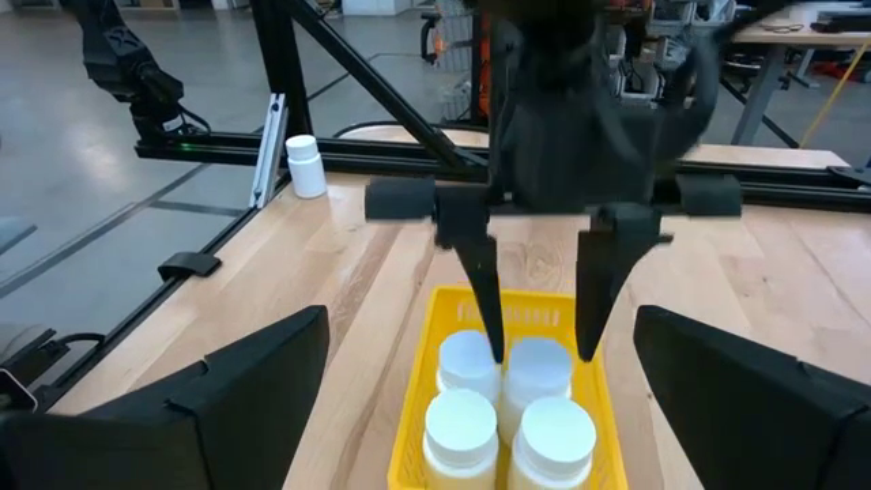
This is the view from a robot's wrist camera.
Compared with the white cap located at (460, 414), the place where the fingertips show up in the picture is higher.
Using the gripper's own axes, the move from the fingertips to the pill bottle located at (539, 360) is 4.8 cm to the right, 9.2 cm down and 11.6 cm forward.
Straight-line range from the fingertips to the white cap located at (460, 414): 13.0 cm.
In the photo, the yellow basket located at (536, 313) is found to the right of the gripper.
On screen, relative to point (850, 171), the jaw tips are lower.
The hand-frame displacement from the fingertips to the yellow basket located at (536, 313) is 6.1 cm to the right, 10.1 cm down and 18.6 cm forward.
